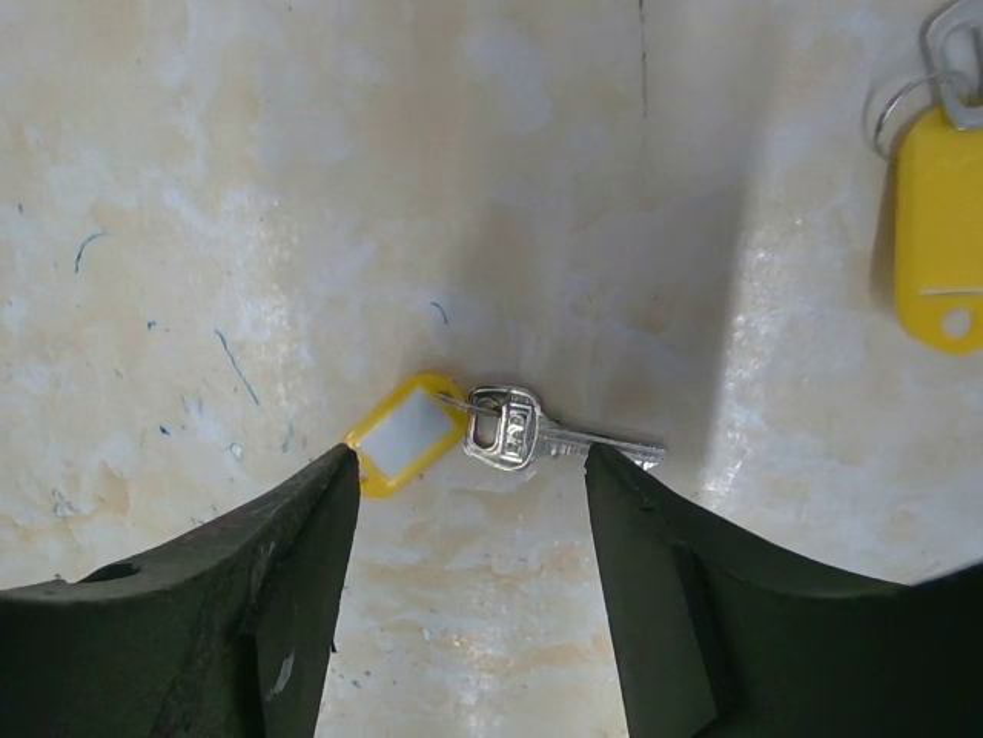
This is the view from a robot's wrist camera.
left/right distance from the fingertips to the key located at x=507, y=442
0.8 cm right
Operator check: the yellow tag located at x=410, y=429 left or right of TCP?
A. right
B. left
B
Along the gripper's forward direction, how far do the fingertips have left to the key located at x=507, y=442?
1.1 cm
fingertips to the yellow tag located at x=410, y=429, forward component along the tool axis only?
1.6 cm
